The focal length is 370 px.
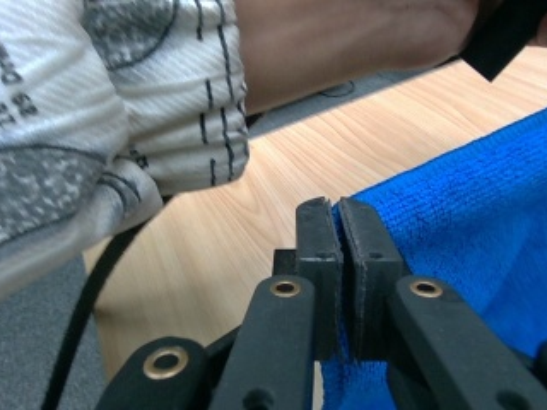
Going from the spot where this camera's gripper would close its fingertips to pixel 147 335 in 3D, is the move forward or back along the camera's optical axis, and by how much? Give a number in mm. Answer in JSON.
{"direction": "forward", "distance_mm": 119}

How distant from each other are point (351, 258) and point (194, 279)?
0.193 m

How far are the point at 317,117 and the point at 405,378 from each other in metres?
0.349

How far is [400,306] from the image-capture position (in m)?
0.064

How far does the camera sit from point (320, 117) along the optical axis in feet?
1.277

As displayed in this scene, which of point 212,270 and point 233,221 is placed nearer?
point 212,270

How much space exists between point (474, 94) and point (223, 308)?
0.338 metres

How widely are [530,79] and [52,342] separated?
114.5 cm

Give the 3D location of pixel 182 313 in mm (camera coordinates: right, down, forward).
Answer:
(-57, 68, 238)

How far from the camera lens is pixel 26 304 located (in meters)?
1.105

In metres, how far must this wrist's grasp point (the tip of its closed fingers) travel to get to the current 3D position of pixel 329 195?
0.188

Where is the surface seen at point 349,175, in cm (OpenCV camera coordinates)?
(6.5, -2.5, 31.2)

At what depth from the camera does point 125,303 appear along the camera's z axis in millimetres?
250

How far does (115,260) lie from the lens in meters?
0.268

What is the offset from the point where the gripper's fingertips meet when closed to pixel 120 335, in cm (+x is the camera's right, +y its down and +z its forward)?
(-11.0, 7.3, 12.2)

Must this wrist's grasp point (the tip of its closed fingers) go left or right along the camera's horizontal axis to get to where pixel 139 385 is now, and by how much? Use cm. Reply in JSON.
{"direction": "left", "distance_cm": 3.5}

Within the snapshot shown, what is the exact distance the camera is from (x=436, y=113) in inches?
14.32

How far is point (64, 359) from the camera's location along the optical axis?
0.920 feet

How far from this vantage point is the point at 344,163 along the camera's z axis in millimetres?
325

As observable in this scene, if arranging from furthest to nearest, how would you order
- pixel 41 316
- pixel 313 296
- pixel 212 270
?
pixel 41 316 → pixel 212 270 → pixel 313 296

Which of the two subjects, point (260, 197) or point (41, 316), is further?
point (41, 316)

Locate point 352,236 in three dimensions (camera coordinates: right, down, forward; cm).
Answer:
(1.9, 0.7, 8.5)

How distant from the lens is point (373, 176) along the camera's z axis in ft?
1.005

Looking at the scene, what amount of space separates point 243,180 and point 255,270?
100mm

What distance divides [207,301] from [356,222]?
0.174 metres

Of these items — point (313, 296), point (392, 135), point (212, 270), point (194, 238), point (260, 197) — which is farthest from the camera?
point (392, 135)

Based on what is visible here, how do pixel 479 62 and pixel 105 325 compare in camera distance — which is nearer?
pixel 479 62
